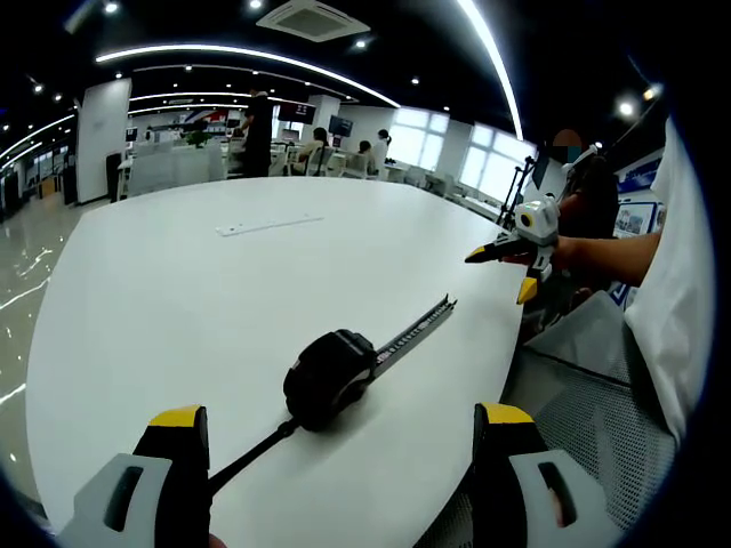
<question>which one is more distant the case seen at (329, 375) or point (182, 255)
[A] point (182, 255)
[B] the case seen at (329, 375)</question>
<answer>A</answer>
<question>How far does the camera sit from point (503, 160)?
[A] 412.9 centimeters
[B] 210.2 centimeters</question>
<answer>A</answer>
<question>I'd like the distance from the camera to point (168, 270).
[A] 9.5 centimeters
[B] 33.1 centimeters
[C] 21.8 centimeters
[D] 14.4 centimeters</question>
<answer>B</answer>
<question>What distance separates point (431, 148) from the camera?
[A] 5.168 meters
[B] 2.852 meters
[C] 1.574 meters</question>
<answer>A</answer>
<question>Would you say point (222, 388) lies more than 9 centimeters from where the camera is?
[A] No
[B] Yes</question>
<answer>B</answer>
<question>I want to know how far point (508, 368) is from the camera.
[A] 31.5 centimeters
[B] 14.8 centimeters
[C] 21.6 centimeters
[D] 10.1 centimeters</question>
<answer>A</answer>
